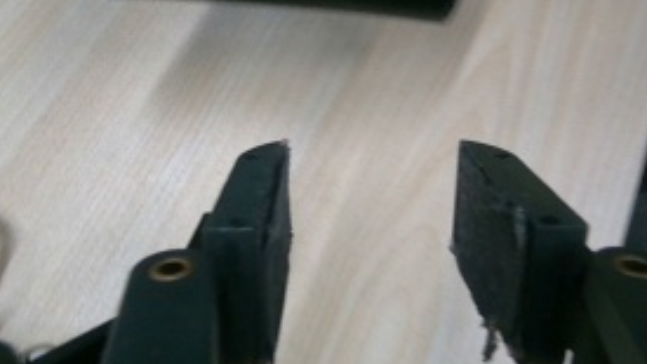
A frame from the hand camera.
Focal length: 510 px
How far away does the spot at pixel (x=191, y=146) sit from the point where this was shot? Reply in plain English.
From the look of it, the spot at pixel (x=191, y=146) is 17.0 cm from the camera.

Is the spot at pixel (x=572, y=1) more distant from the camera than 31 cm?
No

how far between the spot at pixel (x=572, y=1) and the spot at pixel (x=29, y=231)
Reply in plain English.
The straight-line distance between the spot at pixel (x=572, y=1) and the spot at pixel (x=29, y=231) is 21.8 cm.

